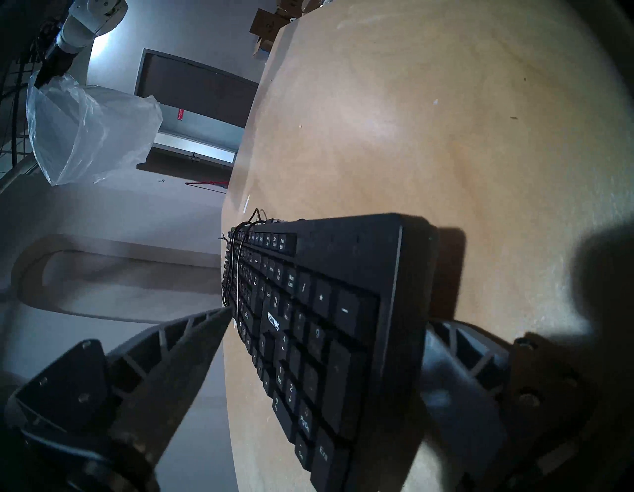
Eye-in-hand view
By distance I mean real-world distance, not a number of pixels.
* **d(point [187, 216], point [217, 198]):** 38 in
* **d(point [370, 75], point [483, 269]):** 6 in
* **d(point [370, 78], point [217, 239]):** 96 in
* **camera range to point [453, 253]:** 4 in
* **depth margin point [217, 198] over point [217, 239]:** 38 in
* **point [370, 78] camera range:** 7 in
* **point [483, 269] depth:** 3 in
* **more remote of point [187, 216] and point [370, 75]:** point [187, 216]
